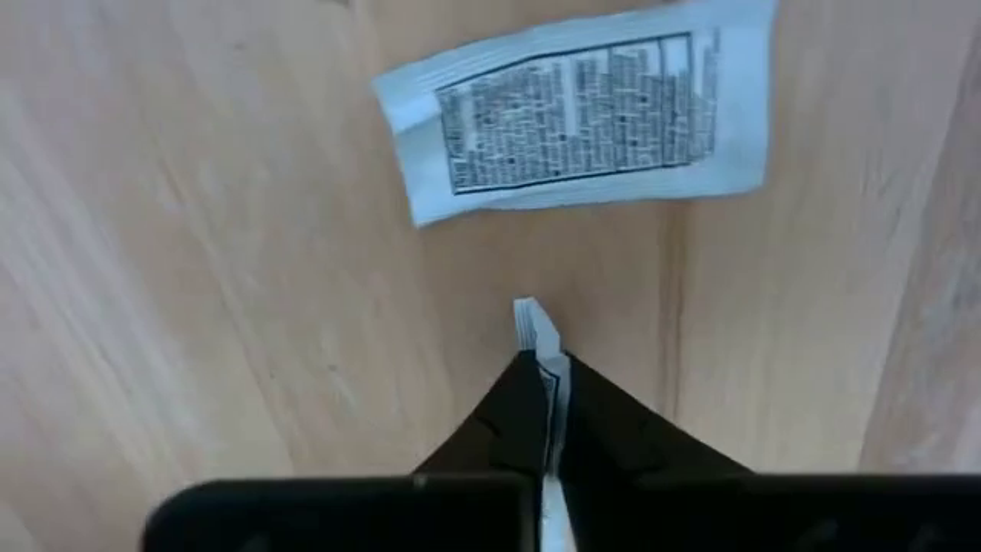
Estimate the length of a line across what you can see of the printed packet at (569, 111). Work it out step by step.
Physical span ≈ 6.2 cm
Endpoints: (392, 130), (770, 91)
Apparent span = √((770 − 392)² + (130 − 91)²) = 380 px
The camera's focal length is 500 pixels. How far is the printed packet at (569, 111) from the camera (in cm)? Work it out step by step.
Distance from the camera = focal length × physical span ÷ apparent span = 500 × 6.2 ÷ 380 = 8.2 cm
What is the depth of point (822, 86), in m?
0.077
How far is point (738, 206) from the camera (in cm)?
8.7
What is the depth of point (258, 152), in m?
0.089
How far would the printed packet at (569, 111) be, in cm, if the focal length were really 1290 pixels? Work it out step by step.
Distance from the camera = focal length × physical span ÷ apparent span = 1290 × 6.2 ÷ 380 = 21.0 cm
